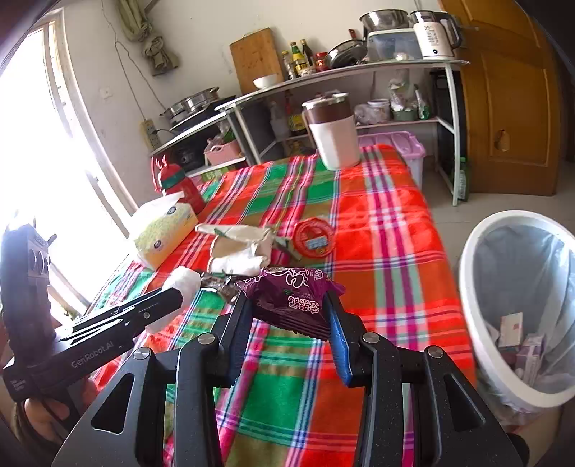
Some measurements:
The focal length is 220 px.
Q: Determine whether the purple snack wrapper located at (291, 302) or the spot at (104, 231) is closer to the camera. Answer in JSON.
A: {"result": "purple snack wrapper located at (291, 302)"}
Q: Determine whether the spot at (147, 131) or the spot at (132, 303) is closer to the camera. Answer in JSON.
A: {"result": "spot at (132, 303)"}
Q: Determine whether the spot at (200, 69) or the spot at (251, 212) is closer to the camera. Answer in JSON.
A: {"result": "spot at (251, 212)"}
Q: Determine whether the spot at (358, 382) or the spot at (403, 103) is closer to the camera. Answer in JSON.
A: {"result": "spot at (358, 382)"}
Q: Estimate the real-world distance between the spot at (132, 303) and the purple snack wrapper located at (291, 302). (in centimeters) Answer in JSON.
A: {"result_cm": 15.0}
